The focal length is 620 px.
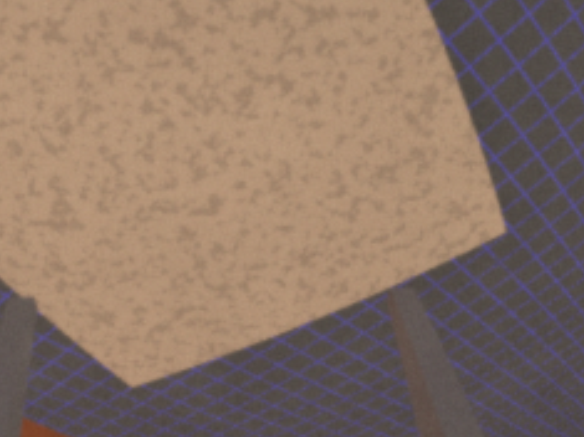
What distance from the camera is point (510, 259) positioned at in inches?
10.95

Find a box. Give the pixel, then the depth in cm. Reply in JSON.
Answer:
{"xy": [190, 98], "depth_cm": 16.1}

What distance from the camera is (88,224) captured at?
0.607 ft

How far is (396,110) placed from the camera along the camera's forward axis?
0.573ft

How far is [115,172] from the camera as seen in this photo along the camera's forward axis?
0.173 meters

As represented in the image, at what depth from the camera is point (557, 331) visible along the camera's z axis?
1.084ft

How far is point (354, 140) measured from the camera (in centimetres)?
17.9

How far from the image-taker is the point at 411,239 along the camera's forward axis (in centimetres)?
21.2
